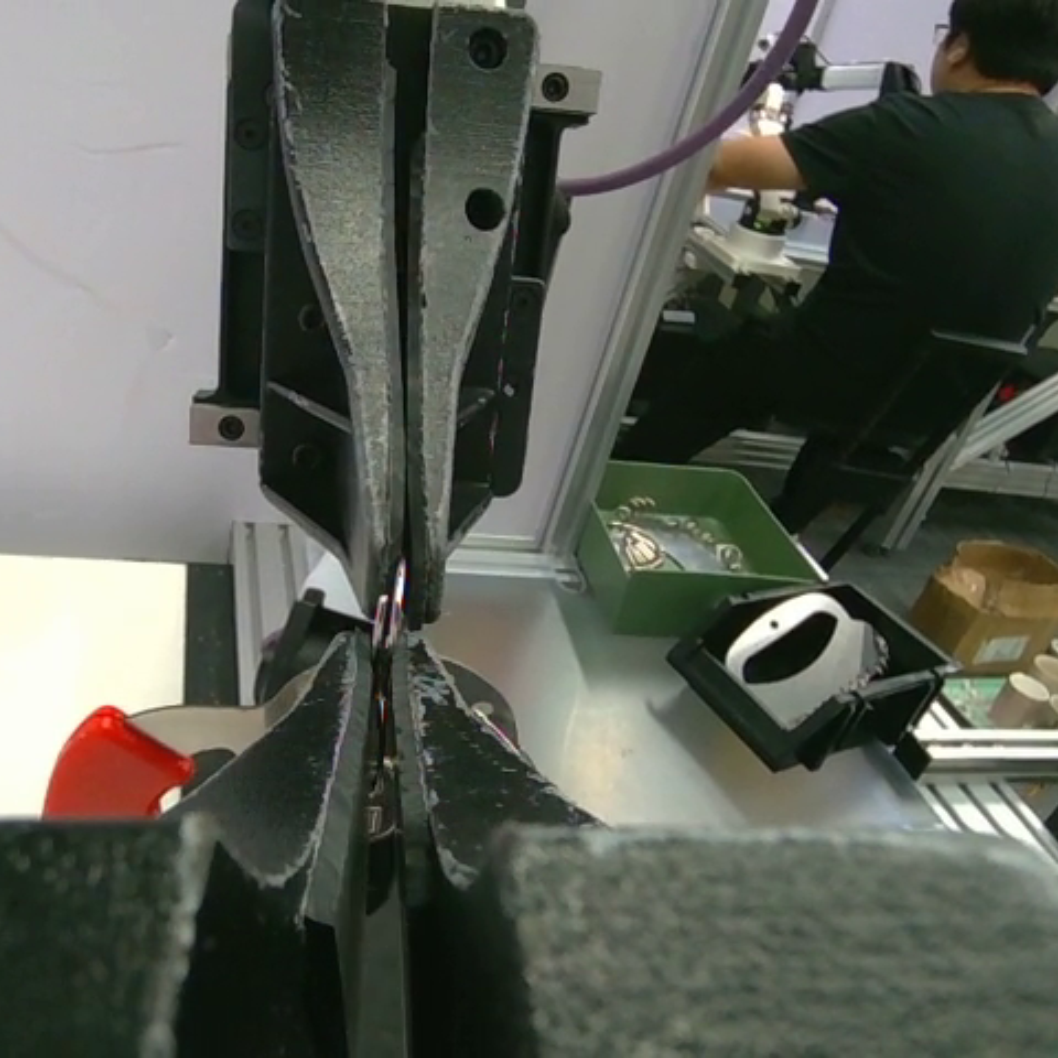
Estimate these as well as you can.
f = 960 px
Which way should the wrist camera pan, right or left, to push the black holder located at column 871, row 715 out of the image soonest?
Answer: left
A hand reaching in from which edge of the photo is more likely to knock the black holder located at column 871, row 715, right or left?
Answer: right
